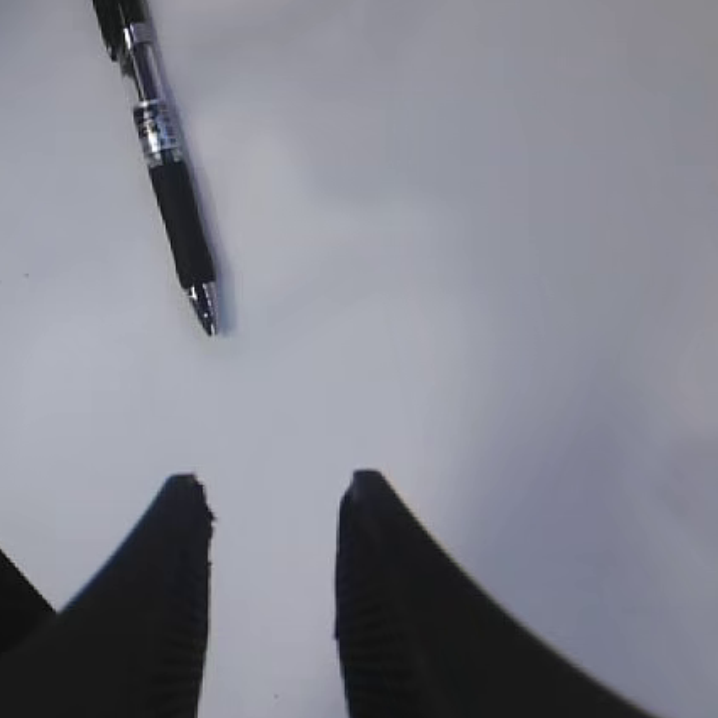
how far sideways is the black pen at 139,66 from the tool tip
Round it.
I'd say 4 centimetres left.
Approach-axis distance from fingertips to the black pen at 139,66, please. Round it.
Roughly 17 centimetres ahead of the tips.
